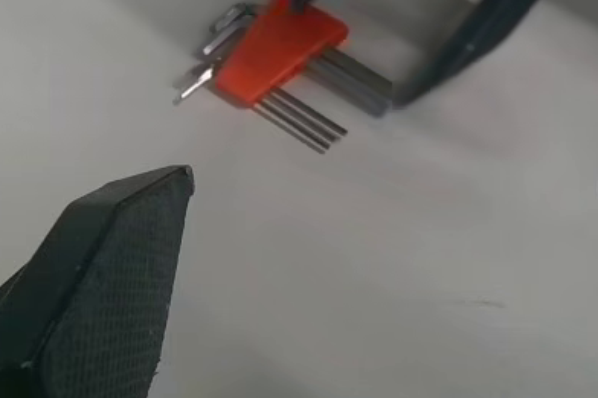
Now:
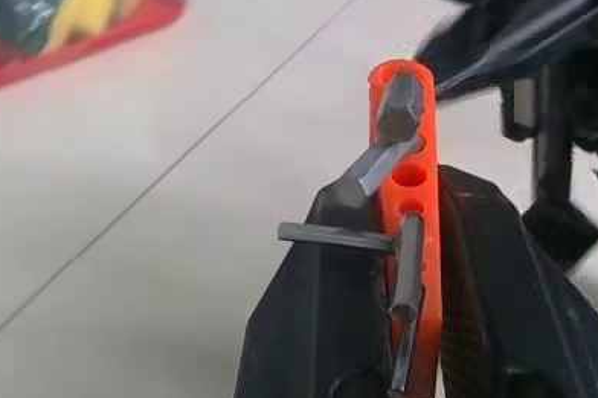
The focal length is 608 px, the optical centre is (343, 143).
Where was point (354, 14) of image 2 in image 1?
out of view
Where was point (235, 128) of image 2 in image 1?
out of view
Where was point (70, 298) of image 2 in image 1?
out of view
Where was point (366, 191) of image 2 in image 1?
moved
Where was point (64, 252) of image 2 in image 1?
out of view
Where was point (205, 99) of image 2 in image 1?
out of view
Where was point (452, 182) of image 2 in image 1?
on the gripper
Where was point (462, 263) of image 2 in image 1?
on the gripper
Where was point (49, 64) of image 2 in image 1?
out of view
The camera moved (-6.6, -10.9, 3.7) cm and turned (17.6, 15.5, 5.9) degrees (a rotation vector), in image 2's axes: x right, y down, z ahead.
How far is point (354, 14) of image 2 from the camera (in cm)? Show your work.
In image 1: out of view, so can't triangulate
Estimated depth ≈ 57.1 cm
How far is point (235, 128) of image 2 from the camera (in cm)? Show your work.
In image 1: out of view, so can't triangulate
Estimated depth ≈ 36.1 cm
